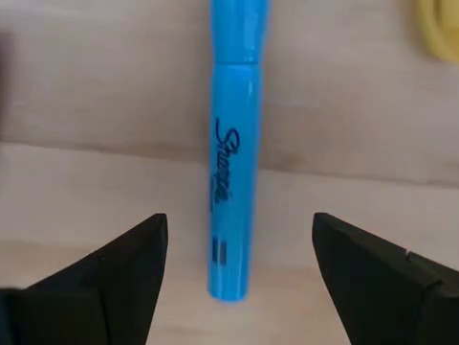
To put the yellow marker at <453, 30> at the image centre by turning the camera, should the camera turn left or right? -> right
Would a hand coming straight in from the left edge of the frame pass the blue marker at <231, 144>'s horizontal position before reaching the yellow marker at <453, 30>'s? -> yes
